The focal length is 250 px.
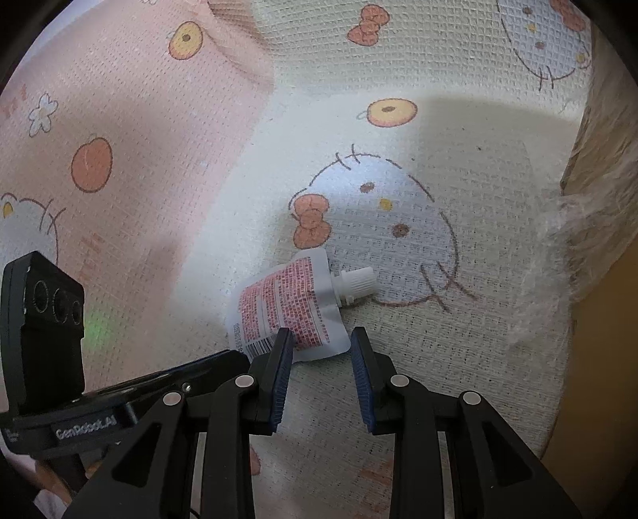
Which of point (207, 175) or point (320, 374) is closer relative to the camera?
point (320, 374)

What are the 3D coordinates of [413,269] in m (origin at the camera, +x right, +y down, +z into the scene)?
(0.055, 0.001, 0.135)

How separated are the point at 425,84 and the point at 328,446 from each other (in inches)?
13.08

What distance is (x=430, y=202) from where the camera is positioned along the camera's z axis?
14.7cm

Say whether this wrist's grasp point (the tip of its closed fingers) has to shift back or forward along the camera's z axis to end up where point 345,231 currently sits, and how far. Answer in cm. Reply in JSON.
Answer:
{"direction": "forward", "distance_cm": 3.5}

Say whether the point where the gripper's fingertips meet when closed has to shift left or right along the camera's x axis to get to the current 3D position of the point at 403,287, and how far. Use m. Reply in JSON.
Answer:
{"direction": "right", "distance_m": 0.047}

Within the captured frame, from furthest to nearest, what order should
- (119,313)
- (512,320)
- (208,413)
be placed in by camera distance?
1. (119,313)
2. (512,320)
3. (208,413)

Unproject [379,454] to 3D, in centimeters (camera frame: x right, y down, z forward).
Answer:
(3.2, 9.7, 9.8)

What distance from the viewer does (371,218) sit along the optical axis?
0.160 m

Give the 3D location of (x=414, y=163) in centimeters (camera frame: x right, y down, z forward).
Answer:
(7.3, -7.9, 16.5)

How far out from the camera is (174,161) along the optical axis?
8.85 inches

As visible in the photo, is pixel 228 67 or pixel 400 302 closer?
pixel 400 302

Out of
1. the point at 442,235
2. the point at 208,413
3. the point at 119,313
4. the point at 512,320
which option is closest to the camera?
the point at 208,413

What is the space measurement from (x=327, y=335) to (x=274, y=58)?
1.073 feet

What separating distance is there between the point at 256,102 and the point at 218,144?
0.240ft

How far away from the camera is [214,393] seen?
0.069 meters

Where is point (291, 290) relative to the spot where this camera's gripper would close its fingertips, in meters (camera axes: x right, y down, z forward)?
(-0.016, -0.024, 0.008)

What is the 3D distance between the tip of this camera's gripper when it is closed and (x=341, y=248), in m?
0.060

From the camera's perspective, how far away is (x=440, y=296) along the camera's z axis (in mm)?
122

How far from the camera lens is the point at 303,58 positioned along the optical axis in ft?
0.733

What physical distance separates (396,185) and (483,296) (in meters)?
0.098

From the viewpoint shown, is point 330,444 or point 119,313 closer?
point 330,444

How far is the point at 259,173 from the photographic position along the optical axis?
9.16 inches

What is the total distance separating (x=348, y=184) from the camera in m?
0.181

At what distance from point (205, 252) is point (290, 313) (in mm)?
132

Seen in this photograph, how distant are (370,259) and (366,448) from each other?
0.361ft

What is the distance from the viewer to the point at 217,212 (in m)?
0.234
